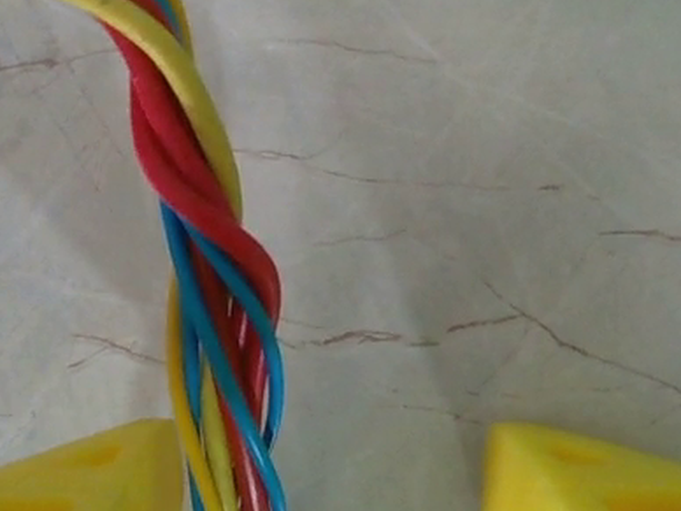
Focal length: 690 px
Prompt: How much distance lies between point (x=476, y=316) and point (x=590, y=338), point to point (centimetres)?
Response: 1.5 centimetres.

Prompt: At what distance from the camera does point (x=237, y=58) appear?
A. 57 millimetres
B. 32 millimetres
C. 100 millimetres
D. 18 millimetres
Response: C.

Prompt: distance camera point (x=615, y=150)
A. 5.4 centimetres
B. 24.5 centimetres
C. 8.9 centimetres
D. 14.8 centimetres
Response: C.

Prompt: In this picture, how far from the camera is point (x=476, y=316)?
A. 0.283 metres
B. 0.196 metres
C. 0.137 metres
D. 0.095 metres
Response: D.

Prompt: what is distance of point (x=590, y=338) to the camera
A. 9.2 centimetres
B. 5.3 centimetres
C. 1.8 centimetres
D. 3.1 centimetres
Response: A.

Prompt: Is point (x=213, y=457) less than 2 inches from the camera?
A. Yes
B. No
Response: B.

